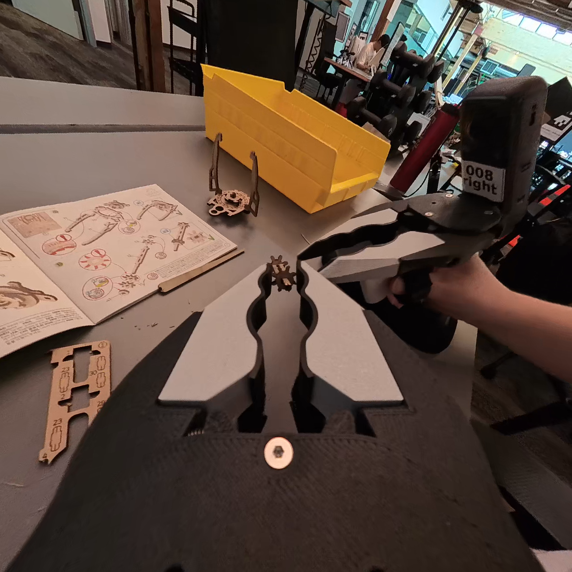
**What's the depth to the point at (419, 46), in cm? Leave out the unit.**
478.5

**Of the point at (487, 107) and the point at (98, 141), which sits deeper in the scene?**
point at (98, 141)

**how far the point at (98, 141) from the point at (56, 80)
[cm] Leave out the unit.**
271.7

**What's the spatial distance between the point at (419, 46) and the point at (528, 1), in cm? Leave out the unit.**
162.0

